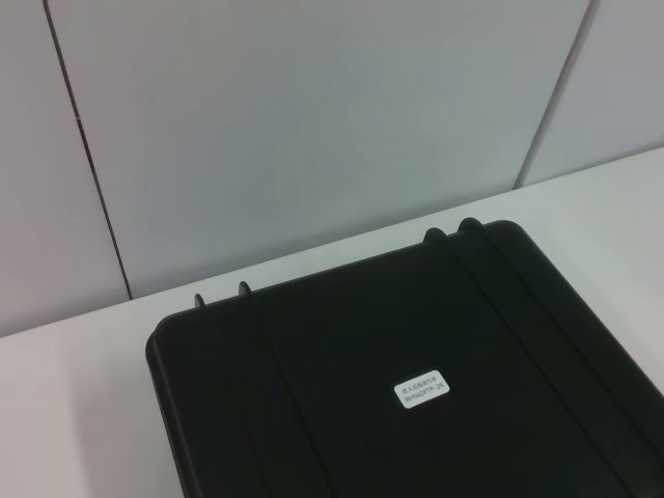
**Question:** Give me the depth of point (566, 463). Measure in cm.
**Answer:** The depth is 33 cm.

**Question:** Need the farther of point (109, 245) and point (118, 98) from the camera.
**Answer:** Looks like point (109, 245).

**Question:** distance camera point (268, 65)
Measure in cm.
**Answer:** It's 43 cm away.

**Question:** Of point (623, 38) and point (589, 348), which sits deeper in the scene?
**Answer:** Point (623, 38), it's more distant.

